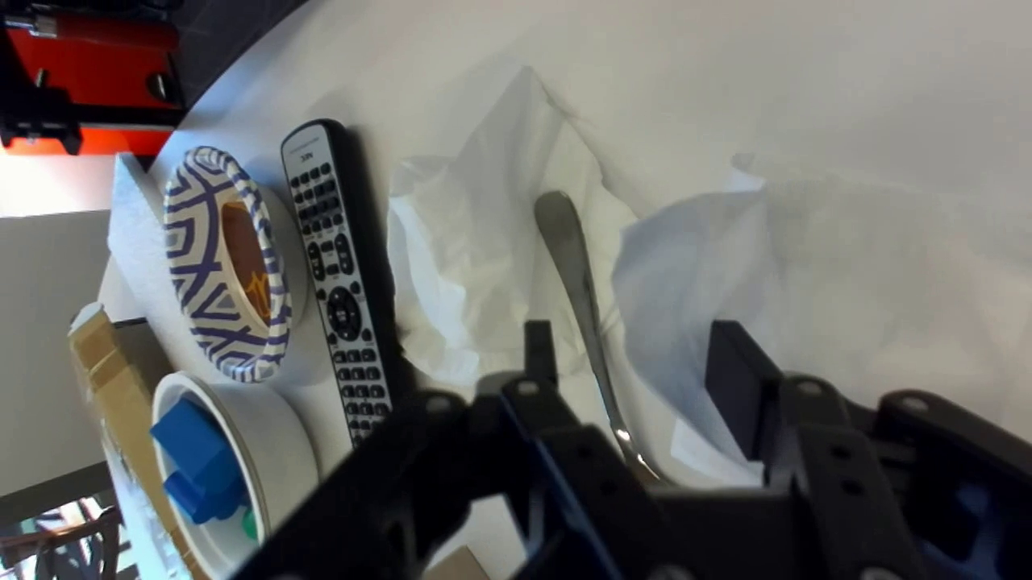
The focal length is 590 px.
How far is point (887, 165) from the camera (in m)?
0.167
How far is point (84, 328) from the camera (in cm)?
50.7
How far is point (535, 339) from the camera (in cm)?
15.0
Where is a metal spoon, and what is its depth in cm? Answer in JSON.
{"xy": [557, 218], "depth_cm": 23.5}
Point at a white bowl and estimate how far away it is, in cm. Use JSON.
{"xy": [255, 417], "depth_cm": 37.1}
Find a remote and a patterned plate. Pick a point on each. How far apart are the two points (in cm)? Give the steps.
Remote: pixel (339, 222), depth ≈ 29.7 cm
Patterned plate: pixel (242, 343), depth ≈ 39.6 cm
Difference across the image ≈ 11.8 cm
Depth difference = 39.6 - 29.7 = 9.9 cm
Straight-line distance = sqrt(difference across the image^2 + depth difference^2) = sqrt(11.8^2 + 9.9^2) = 15.4 cm
